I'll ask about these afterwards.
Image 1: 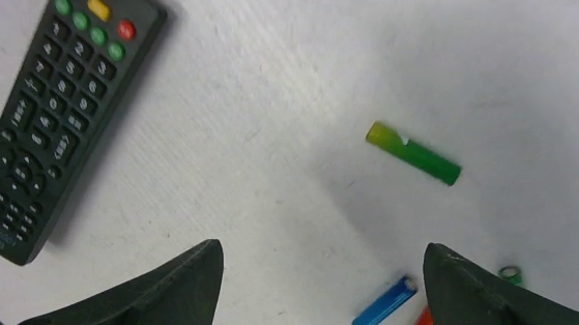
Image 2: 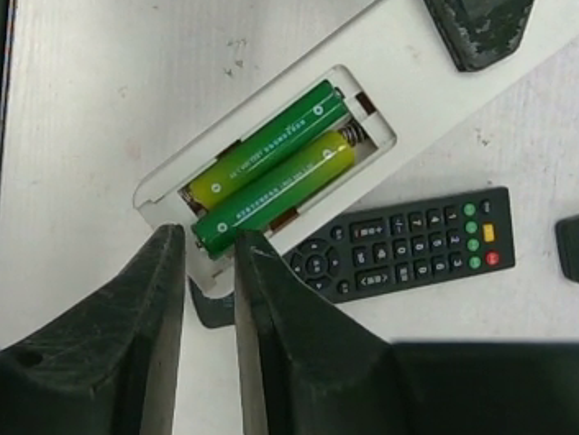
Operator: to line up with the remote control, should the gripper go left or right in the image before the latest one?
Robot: Left.
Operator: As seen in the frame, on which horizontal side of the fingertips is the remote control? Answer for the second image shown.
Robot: Right.
